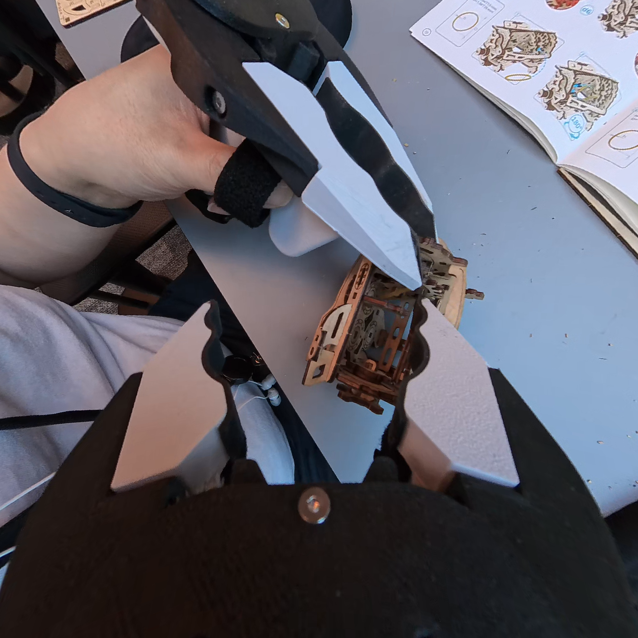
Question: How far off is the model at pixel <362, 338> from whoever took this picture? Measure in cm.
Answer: 14

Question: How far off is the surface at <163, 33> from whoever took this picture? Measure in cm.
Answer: 8

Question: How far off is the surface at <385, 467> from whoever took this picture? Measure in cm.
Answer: 6

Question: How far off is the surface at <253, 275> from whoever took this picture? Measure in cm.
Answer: 21

